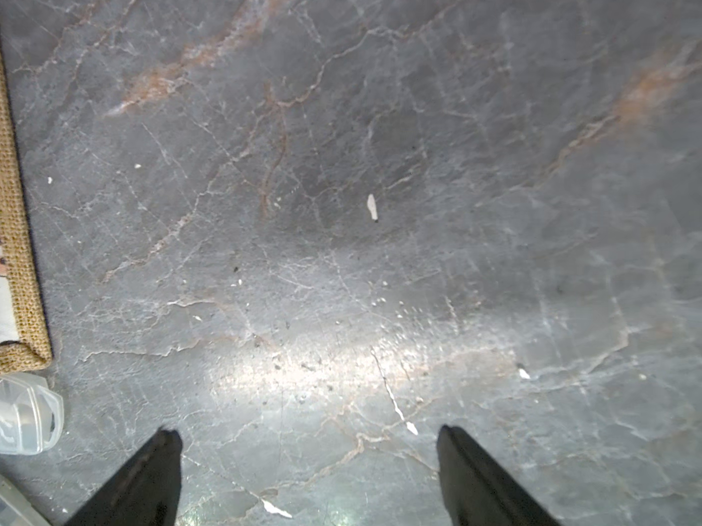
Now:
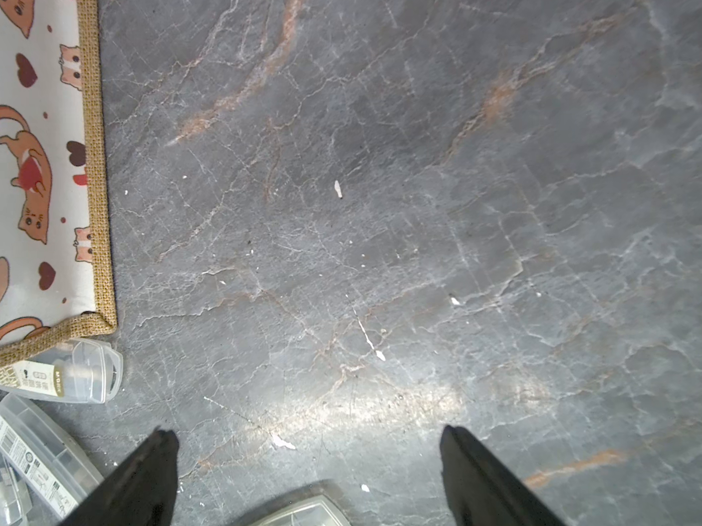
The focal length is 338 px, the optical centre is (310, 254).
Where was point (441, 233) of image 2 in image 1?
[519, 285]
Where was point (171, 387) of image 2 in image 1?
[131, 436]
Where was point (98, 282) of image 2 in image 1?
[20, 303]
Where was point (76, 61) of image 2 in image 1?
out of view
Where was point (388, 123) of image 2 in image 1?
[460, 115]
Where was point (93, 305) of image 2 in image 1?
[15, 333]
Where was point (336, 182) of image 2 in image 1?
[371, 196]
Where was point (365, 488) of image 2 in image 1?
out of view
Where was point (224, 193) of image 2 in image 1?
[199, 196]
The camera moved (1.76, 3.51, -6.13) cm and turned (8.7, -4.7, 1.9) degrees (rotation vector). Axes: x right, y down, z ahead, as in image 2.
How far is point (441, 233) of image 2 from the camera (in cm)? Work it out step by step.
Same point in image 1: (519, 285)
Lens distortion: small
With the camera's turn undone = (519, 285) rotated by (-8.7, 4.7, -1.9) degrees = (567, 333)
Disparity in x = 567 − 441 = 126 px
Pixels from centre = 567 − 310 = 257 px
Depth = (focal length × move right − pixels from centre × move ahead) / disparity = (338 × 1.76 − 257 × (-6.13)) / 126 = (594.88 − (-1575.41)) / 126 = 2170.29 / 126 = 17.2 cm
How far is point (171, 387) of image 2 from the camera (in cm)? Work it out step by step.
Same point in image 1: (131, 436)
Lens distortion: small, but non-square pixels can throw off triangulation
Depth by eye ≈ 23.3 cm
